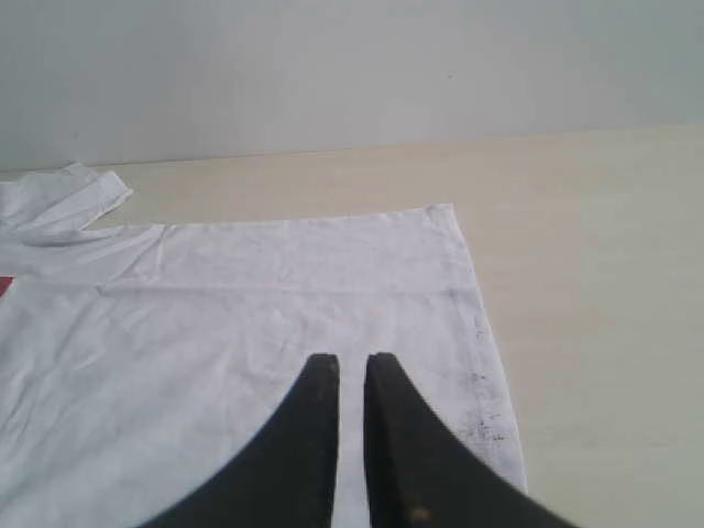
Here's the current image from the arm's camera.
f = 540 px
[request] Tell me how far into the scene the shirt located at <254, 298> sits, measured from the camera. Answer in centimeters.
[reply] Approximately 43.7 centimetres
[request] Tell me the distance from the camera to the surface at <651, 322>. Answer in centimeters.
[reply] Approximately 38.9 centimetres
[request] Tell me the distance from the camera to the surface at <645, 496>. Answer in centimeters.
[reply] Approximately 28.4 centimetres
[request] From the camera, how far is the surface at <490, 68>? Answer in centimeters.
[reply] Approximately 60.7 centimetres
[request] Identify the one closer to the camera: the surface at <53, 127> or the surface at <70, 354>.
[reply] The surface at <70, 354>
